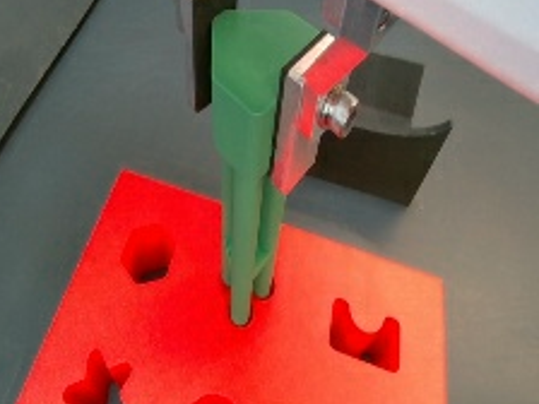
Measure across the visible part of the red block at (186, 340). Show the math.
Actual span ≈ 23.7 cm
Endpoints: (46, 340), (443, 340)
Apparent span = 443 - 46 = 397 px
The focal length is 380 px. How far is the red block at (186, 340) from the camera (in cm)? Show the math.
Distance = focal length · actual span / apparent span = 380 · 23.7 / 397 = 22.7 cm
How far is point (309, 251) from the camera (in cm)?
24.9
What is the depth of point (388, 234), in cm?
31.3
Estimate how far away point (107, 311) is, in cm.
22.9
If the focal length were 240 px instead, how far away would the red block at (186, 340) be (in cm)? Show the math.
Distance = focal length · actual span / apparent span = 240 · 23.7 / 397 = 14.3 cm
